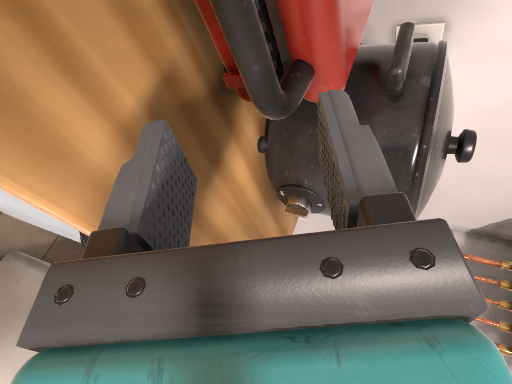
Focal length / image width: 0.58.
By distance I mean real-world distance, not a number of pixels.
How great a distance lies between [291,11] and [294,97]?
0.183 feet

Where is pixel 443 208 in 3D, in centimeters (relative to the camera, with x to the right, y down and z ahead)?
(66.2, 5.8, 106.4)

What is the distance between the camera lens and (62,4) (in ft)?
0.536

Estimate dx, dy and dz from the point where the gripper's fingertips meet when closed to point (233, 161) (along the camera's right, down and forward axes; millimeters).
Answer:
(-23, -13, 216)

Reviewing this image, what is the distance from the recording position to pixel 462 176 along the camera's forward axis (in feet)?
2.928

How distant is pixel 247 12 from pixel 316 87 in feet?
0.372

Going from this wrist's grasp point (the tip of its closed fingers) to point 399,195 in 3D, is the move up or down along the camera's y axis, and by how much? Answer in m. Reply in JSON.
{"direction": "down", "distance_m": 0.022}

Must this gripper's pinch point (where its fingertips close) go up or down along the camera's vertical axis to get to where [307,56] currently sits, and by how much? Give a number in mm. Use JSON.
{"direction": "up", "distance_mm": 82}

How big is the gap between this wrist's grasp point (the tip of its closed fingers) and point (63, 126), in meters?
0.118

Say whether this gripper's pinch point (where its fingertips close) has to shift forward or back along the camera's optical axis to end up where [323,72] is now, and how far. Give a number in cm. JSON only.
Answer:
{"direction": "forward", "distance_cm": 11.0}

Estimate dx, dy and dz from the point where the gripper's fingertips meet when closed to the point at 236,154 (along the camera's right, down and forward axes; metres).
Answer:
(-0.020, -0.022, 0.219)

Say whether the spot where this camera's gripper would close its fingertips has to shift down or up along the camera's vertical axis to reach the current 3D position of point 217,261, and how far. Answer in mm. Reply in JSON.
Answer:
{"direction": "down", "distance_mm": 37}

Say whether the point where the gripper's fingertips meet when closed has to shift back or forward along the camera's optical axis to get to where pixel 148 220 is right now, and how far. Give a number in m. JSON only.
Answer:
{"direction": "back", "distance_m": 0.036}

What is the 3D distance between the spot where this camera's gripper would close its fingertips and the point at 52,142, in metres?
0.120

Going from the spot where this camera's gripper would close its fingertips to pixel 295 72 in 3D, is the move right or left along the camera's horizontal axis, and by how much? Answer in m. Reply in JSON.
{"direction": "right", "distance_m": 0.033}

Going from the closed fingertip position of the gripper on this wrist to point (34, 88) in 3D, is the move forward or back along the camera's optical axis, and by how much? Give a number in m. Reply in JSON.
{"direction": "forward", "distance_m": 0.029}

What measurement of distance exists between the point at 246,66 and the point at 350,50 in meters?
0.123

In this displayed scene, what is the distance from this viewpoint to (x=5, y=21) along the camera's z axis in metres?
0.143

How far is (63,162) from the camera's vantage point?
6.99 inches

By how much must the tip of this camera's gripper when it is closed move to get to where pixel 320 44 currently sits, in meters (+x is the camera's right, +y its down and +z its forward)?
(0.050, -0.086, 0.090)
